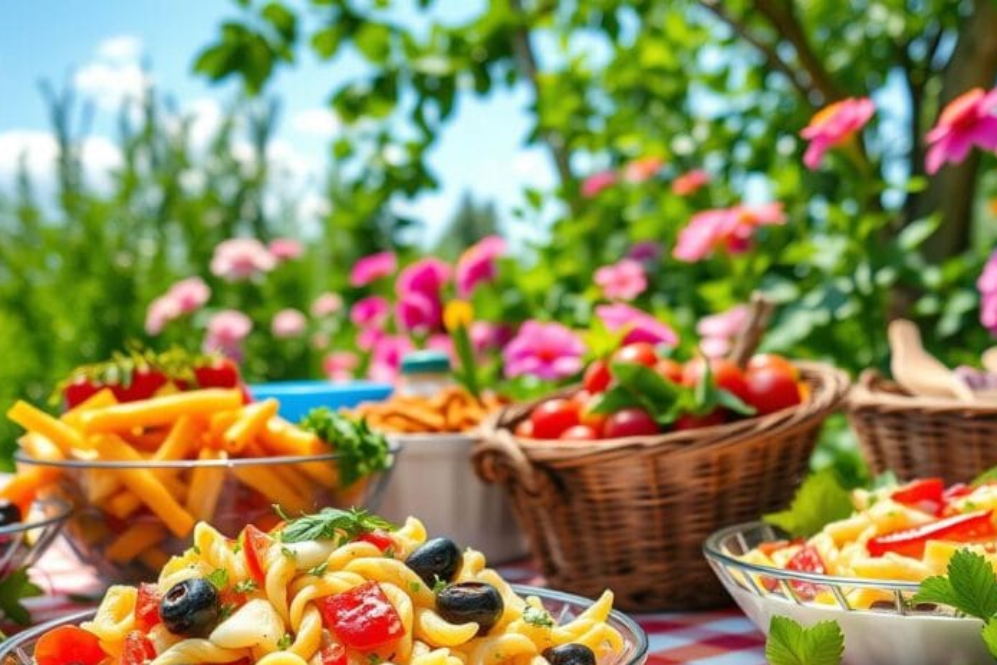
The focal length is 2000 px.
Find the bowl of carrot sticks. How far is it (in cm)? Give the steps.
Location: (190, 466)
Opposite edges: (22, 468), (390, 460)
Span in the image = sqrt((390 - 22)^2 + (468 - 460)^2) = 368 px
Real span ≈ 22.8 cm
Depth = focal length * real span / span in the image = 2000 * 22.8 / 368 = 123.9 cm
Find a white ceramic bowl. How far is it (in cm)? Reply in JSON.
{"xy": [928, 628], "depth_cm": 97.3}
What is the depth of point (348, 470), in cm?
124.2
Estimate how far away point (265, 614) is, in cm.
88.9
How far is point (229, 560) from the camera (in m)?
0.934
